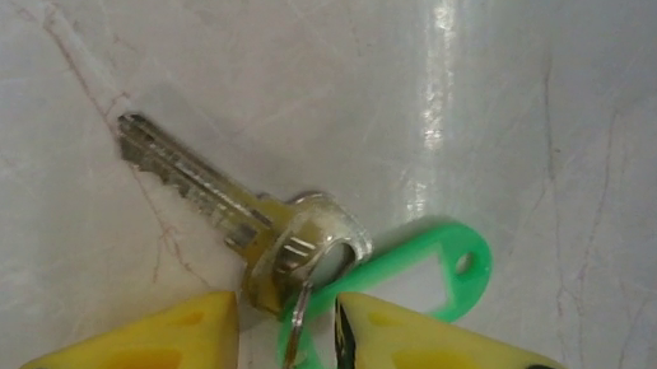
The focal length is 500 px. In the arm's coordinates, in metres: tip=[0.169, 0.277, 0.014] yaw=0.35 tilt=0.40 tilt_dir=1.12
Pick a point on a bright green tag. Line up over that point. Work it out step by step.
Bright green tag: pixel (428, 271)
Going straight down, the gripper lands at: (284, 314)
Offset right in the picture ≈ 0.031 m
Offset up in the picture ≈ 0.004 m
Picture right, in the arm's axes = (cos(yaw), sin(yaw)) = (cos(0.35), sin(0.35)) = (0.939, 0.343)
Picture up, in the arm's axes = (-sin(yaw), cos(yaw)) = (-0.343, 0.939)
Move = offset right × picture right + offset up × picture up = 0.031 × (0.939, 0.343) + 0.004 × (-0.343, 0.939) = (0.028, 0.014) m
New position = tip + move = (0.169, 0.277) + (0.028, 0.014) = (0.197, 0.291) m
Length of the move = √(0.028² + 0.014²) = 0.031 m
Lined up to begin with (within 0.02 m)? 0.031 ≥ 0.02, so no
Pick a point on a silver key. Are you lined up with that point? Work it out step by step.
Silver key: pixel (203, 183)
Going straight down, the gripper lands at: (284, 314)
Offset right in the picture ≈ -0.015 m
Offset up in the picture ≈ 0.027 m
Picture right, in the arm's axes = (cos(yaw), sin(yaw)) = (cos(0.35), sin(0.35)) = (0.939, 0.343)
Picture up, in the arm's axes = (-sin(yaw), cos(yaw)) = (-0.343, 0.939)
Move = offset right × picture right + offset up × picture up = -0.015 × (0.939, 0.343) + 0.027 × (-0.343, 0.939) = (-0.023, 0.020) m
New position = tip + move = (0.169, 0.277) + (-0.023, 0.020) = (0.146, 0.297) m
Length of the move = √((-0.023)² + 0.020²) = 0.030 m
Lined up (within 0.02 m)? 0.030 ≥ 0.02, so no
